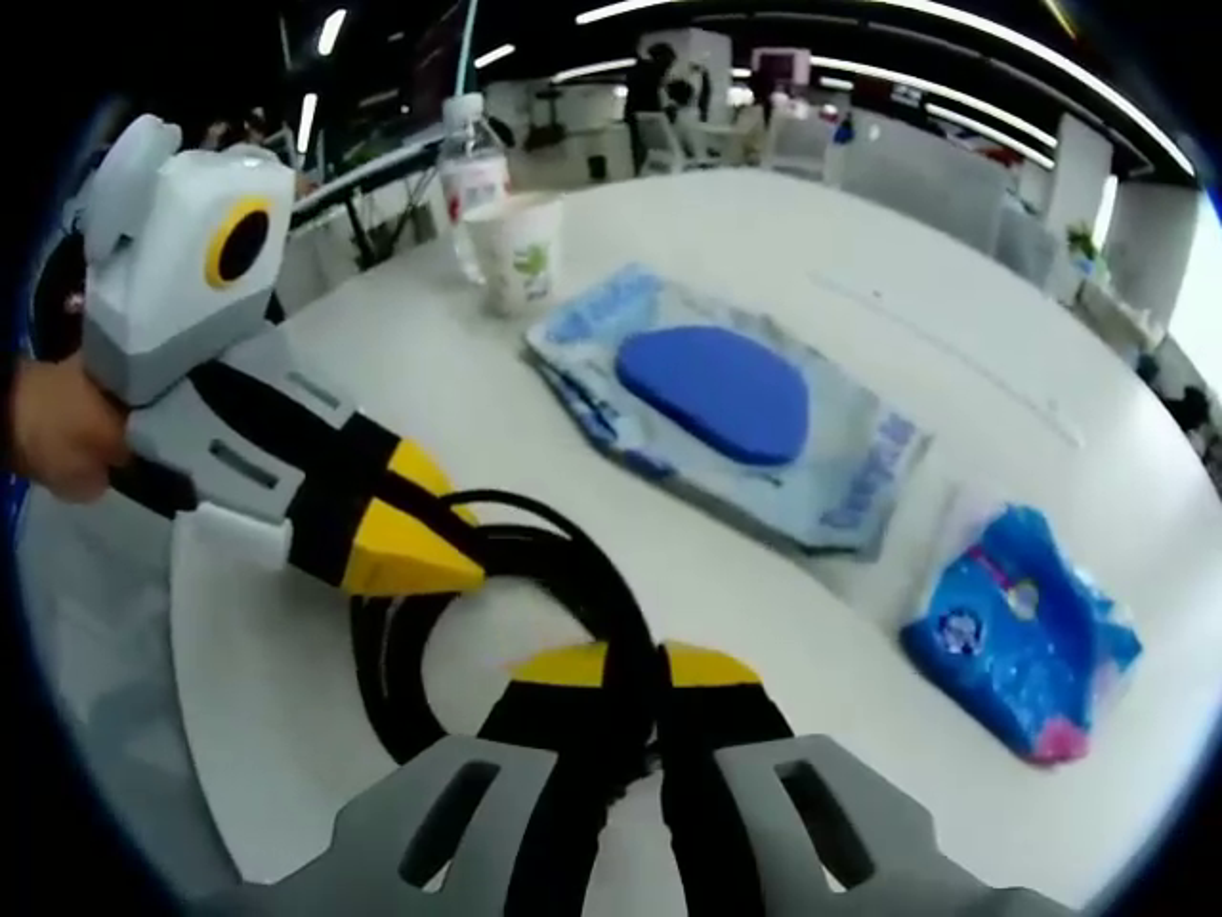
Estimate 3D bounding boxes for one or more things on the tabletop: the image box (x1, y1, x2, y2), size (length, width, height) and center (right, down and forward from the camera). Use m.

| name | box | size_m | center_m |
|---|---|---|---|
| blue wet wipes package | [527, 266, 928, 558] | [0.206, 0.127, 0.022] | [0.052, -0.037, 0.194] |

